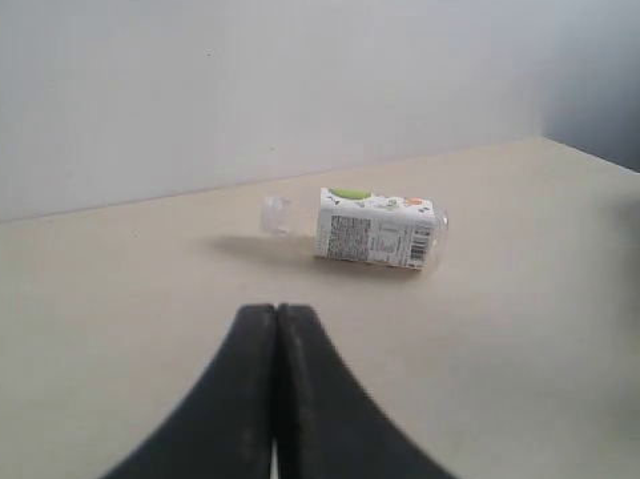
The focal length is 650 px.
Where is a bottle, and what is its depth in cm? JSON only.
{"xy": [347, 226], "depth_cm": 62.7}
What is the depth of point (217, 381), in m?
0.088
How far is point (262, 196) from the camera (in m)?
0.780
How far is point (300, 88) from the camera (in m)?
0.796
